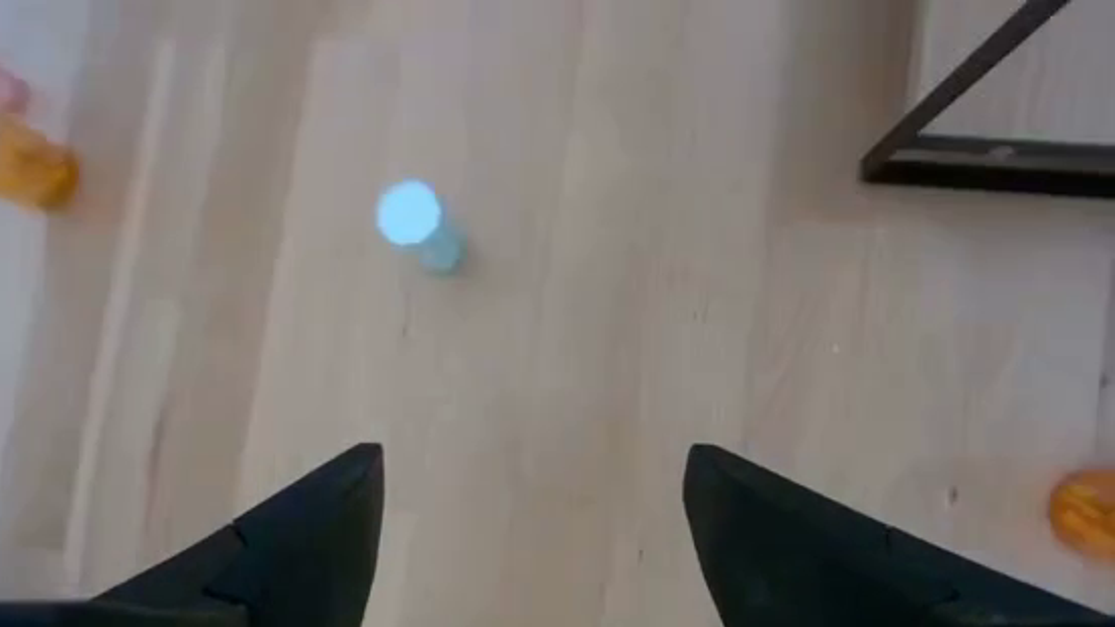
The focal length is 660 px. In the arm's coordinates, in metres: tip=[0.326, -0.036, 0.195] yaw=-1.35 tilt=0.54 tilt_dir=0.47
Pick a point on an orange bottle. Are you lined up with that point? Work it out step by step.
Orange bottle: pixel (1081, 508)
Where the gripper would land: (562, 483)
Error right in the image ≈ 0.206 m
Error up in the image ≈ -0.012 m
Image right, in the arm's axes = (cos(yaw), sin(yaw)) = (cos(-1.35), sin(-1.35)) = (0.219, -0.976)
Image up, in the arm's axes = (-sin(yaw), cos(yaw)) = (0.976, 0.219)
Move = error right × image right + error up × image up = 0.206 × (0.219, -0.976) + (-0.012) × (0.976, 0.219) = (0.033, -0.204) m
Goal = tip + move = (0.326, -0.036) + (0.033, -0.204) = (0.359, -0.240) m
Length of the move = √(0.033² + (-0.204)²) = 0.207 m
Lined up (within 0.02 m)? 0.207 ≥ 0.02, so no
